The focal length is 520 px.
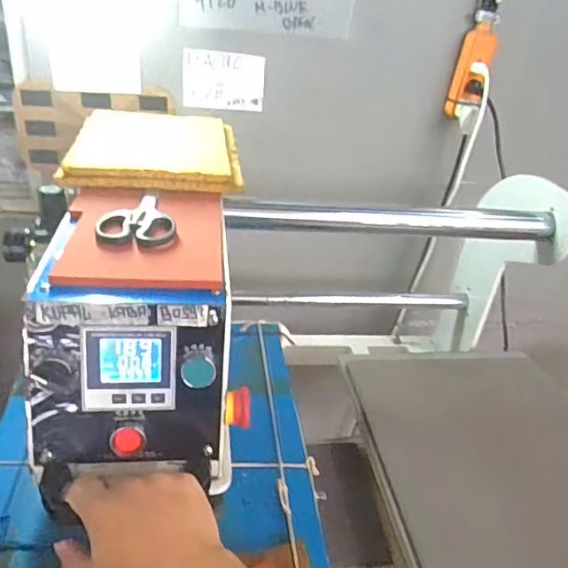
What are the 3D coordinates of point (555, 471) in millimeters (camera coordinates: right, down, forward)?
(446, 309, 854)

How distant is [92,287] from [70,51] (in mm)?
725

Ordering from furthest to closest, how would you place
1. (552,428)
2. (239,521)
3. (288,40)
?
(288,40)
(552,428)
(239,521)

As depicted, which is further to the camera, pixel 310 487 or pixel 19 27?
pixel 19 27

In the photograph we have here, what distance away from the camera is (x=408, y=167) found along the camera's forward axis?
3.801 ft

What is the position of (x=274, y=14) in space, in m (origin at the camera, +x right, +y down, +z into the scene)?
(-0.018, -0.500, 0.962)

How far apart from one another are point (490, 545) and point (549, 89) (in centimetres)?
96.4

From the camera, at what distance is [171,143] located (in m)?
0.694

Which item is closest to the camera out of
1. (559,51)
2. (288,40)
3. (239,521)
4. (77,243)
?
(77,243)

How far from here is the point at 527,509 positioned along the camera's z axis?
88.3cm

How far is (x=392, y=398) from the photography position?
1.039 m

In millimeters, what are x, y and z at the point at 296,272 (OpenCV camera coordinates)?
(34, -31, 1407)

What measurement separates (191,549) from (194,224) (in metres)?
0.291

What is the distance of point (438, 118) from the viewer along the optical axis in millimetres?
1100

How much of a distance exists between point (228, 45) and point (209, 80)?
72mm

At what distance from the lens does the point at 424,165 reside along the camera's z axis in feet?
3.752

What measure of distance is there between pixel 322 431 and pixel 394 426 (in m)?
0.666

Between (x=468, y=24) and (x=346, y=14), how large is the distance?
248 millimetres

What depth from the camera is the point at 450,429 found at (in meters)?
0.994

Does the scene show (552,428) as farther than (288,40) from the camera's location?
No

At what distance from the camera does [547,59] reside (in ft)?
3.797

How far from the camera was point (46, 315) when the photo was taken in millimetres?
394

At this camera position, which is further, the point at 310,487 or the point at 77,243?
the point at 310,487
